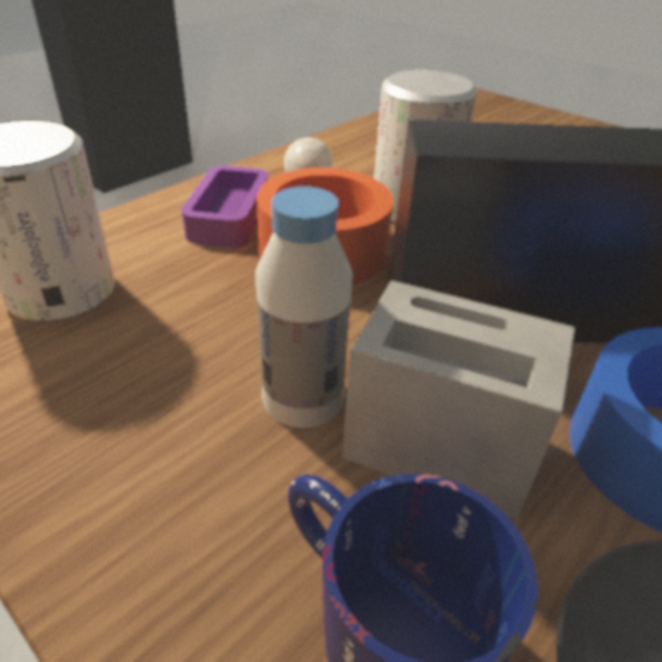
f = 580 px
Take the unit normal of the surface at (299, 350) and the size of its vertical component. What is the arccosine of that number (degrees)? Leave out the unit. 90
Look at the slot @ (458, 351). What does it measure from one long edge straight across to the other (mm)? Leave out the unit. 21
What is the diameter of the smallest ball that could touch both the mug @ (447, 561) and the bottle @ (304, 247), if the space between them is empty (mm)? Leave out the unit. 65
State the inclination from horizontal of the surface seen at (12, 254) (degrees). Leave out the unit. 90
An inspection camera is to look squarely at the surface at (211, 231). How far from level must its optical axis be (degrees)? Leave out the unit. 0
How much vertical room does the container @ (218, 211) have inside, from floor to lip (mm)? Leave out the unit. 17
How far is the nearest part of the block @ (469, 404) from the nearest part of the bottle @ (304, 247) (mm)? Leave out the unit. 14
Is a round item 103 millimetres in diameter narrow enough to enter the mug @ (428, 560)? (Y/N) N.
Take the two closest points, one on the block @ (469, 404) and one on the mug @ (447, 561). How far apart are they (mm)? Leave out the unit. 39
